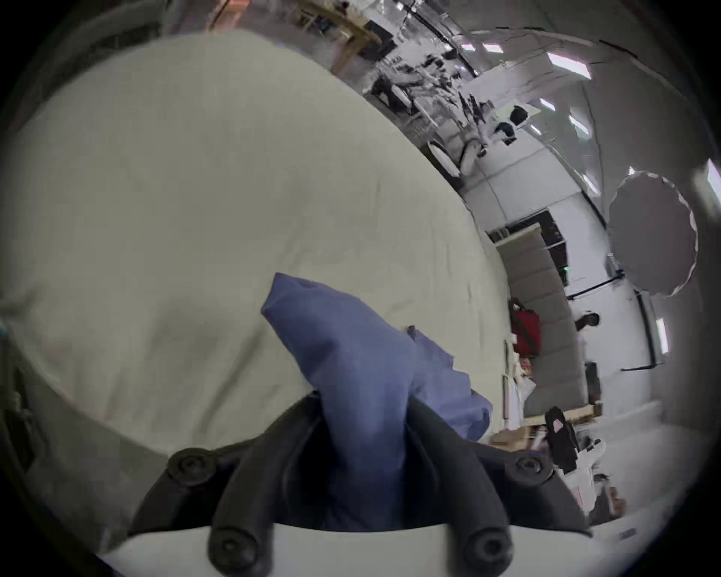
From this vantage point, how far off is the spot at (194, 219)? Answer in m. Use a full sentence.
The camera sees the spot at (194, 219) at a depth of 0.169 meters.

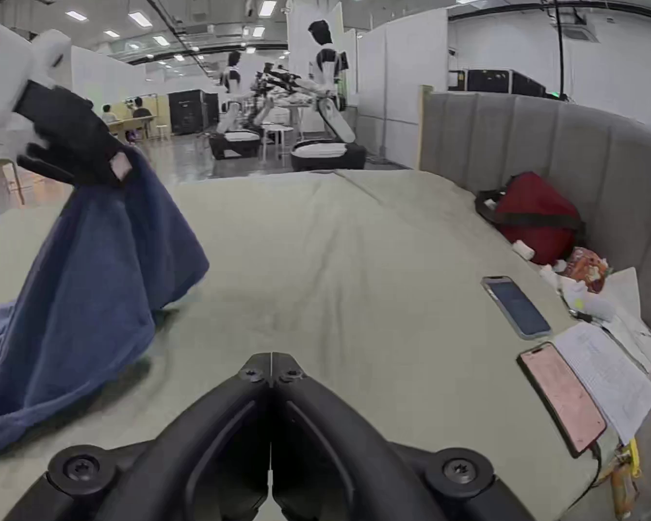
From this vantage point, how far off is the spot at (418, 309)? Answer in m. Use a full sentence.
The camera sees the spot at (418, 309) at a depth of 0.378 meters.

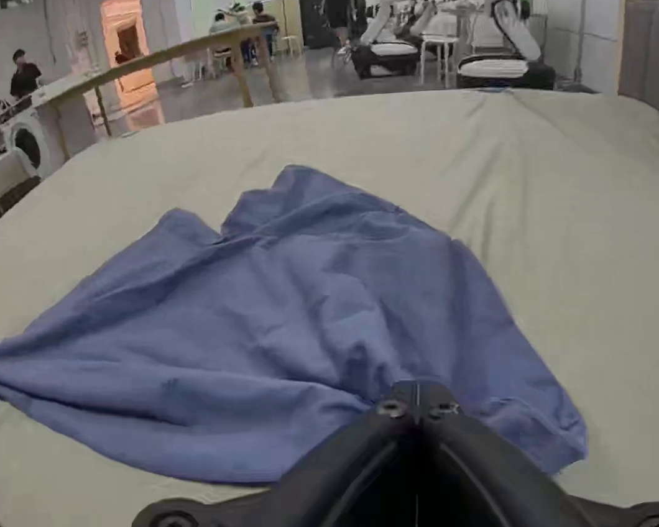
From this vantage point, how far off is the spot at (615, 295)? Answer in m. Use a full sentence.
The camera sees the spot at (615, 295) at a depth of 0.241 meters.

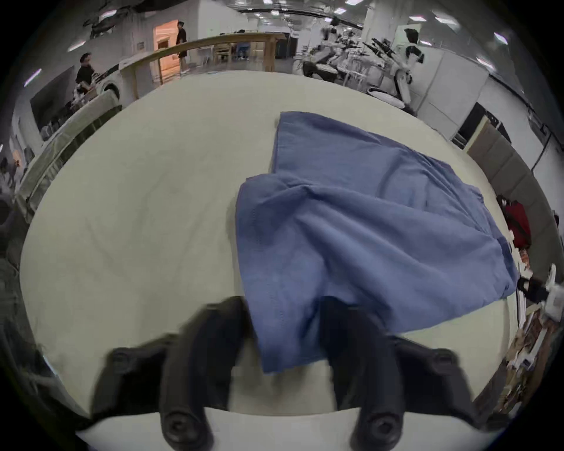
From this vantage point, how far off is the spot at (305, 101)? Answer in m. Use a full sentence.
The camera sees the spot at (305, 101) at a depth of 0.348 meters.

